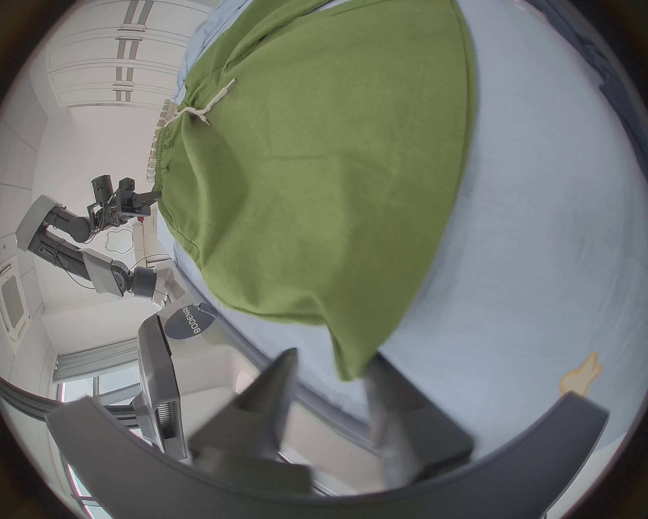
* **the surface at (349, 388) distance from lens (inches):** 4.1
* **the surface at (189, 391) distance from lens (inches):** 5.0
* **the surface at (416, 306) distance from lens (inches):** 2.9
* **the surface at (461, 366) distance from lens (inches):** 2.4
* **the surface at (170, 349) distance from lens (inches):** 5.8
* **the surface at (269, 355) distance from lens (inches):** 6.2
